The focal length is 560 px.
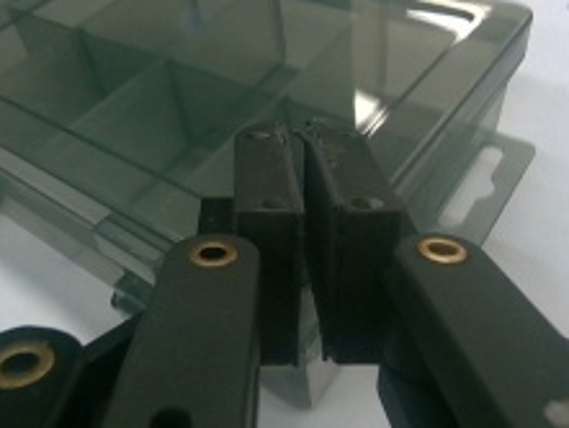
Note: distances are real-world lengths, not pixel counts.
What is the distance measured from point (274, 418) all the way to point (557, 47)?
0.191m

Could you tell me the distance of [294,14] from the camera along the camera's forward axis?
0.206 m

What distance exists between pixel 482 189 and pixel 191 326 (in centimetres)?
14.7

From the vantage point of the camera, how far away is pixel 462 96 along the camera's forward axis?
14.6 cm

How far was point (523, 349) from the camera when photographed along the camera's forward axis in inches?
2.24

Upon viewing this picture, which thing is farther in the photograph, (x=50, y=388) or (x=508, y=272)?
(x=508, y=272)

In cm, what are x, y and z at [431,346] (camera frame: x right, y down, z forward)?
(1.6, 1.4, 6.3)

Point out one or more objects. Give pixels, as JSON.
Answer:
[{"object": "box", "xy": [196, 52]}]

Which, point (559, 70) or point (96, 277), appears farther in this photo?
point (559, 70)

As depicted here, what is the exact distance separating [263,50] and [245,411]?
168mm

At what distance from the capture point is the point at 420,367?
0.072 meters

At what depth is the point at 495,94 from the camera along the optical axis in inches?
6.79

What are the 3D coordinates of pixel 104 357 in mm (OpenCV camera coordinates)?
(-21, 16, 64)

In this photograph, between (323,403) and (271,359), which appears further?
(323,403)

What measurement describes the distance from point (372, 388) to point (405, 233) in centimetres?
8.0

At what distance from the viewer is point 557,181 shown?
0.614ft

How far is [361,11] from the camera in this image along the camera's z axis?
196 millimetres

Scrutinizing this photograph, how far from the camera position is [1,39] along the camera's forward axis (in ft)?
0.711
